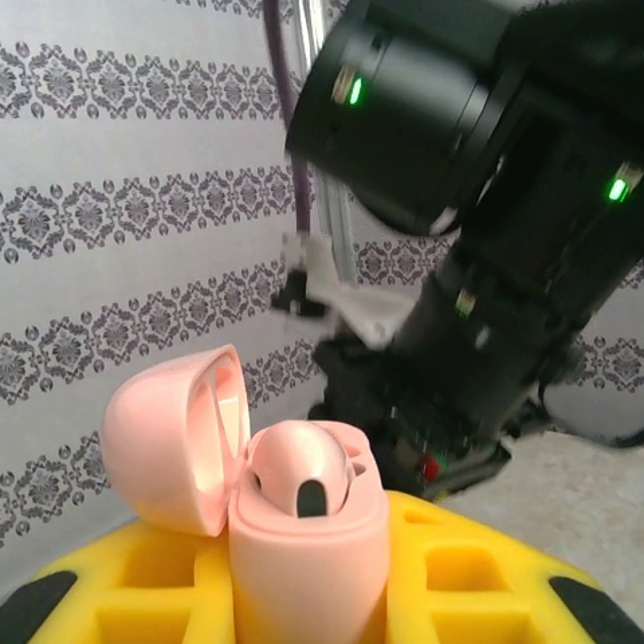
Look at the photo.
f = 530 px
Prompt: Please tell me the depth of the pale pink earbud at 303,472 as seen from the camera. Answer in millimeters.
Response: 65 mm

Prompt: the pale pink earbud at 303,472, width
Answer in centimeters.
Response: 1.3 cm

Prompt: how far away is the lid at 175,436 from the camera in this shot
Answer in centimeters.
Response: 6.4 cm

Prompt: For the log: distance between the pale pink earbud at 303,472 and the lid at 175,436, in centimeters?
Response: 1.6 cm

